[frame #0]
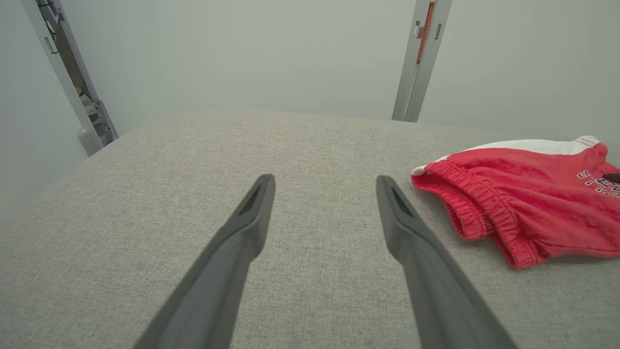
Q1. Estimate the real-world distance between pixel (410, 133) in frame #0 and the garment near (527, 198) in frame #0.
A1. 205 millimetres

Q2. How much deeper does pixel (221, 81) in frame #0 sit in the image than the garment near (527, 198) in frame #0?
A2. 550 millimetres

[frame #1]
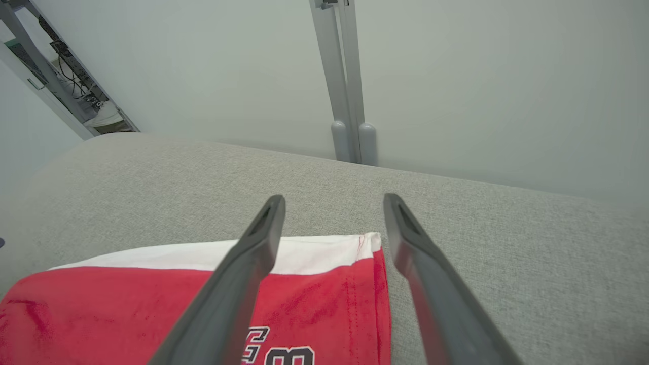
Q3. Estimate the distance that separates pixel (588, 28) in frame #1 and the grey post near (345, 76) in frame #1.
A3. 363 millimetres

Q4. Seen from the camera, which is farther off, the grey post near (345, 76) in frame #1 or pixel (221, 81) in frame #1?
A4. Pixel (221, 81) in frame #1

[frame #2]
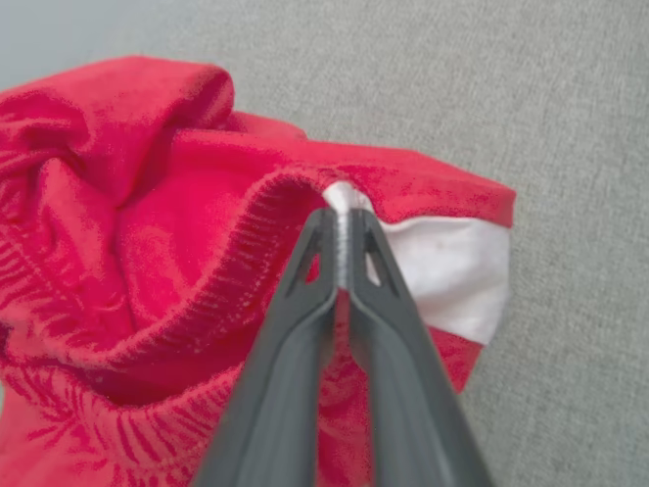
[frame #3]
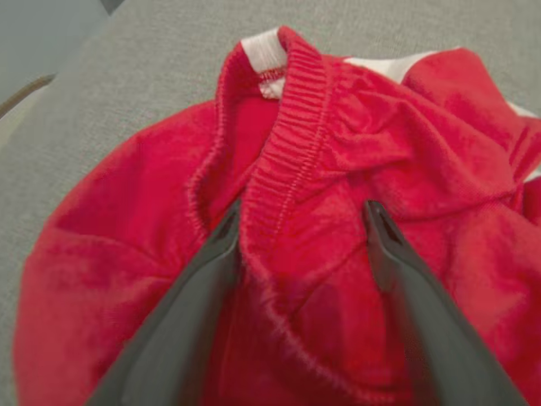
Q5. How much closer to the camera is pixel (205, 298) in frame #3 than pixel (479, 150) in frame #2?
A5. 143 millimetres

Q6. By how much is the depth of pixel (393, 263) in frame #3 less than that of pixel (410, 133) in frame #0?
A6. 316 millimetres

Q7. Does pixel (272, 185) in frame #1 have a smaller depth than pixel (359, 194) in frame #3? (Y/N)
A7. N

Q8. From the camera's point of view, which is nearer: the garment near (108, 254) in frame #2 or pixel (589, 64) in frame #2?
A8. The garment near (108, 254) in frame #2

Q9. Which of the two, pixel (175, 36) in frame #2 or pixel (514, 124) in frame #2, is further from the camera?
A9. Pixel (175, 36) in frame #2

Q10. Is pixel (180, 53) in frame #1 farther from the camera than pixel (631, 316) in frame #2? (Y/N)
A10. Y

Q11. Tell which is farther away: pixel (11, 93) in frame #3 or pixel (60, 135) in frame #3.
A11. Pixel (11, 93) in frame #3

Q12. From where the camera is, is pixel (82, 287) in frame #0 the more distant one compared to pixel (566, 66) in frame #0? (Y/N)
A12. N

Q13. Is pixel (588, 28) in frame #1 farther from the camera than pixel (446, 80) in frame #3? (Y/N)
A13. Y

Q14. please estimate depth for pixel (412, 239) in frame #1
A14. 82 millimetres

